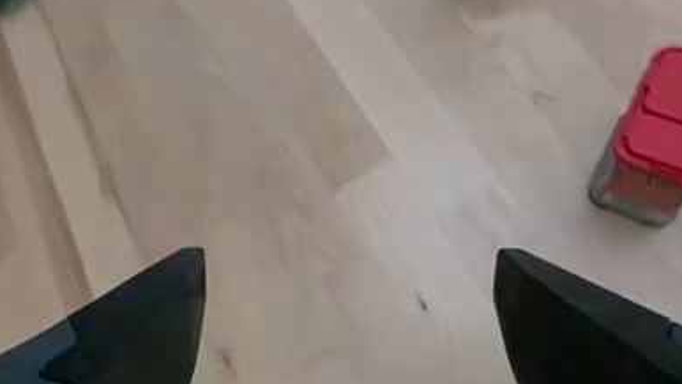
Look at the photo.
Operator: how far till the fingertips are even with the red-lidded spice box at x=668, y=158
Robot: The approach depth from the fingertips to the red-lidded spice box at x=668, y=158 is about 14.7 cm.
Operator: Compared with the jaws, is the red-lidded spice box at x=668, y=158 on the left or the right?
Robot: Aligning the TCP with the red-lidded spice box at x=668, y=158 requires a shift to the right.
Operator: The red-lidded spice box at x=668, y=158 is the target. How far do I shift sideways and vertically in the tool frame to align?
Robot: The sideways and vertical offset from the gripper's axis to the red-lidded spice box at x=668, y=158 is 15.9 cm to the right and 3.0 cm down.
